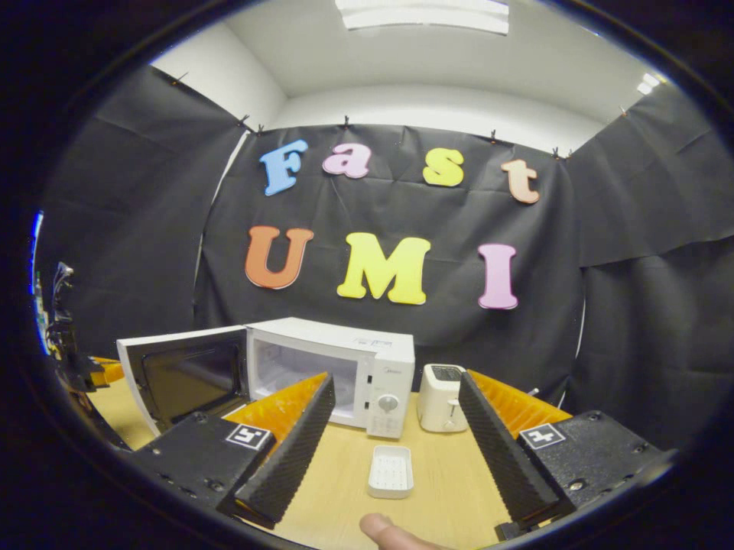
Question: Checking: how far is the microwave at (391, 380) from my camera right now (cm)? Round it. Leave out the unit.
Answer: 44

Question: Please estimate how far the spot at (228, 336) lies from the toaster at (441, 396). Give it in cm. Round it. Leave out the unit.
Answer: 51

Question: Estimate the true distance between the microwave at (391, 380) and the spot at (314, 349). Give it in cm. Round it. Leave out the unit.
Answer: 18

Question: distance from camera to the toaster at (441, 396) (cm)? Round it. Leave out the unit.
Answer: 49

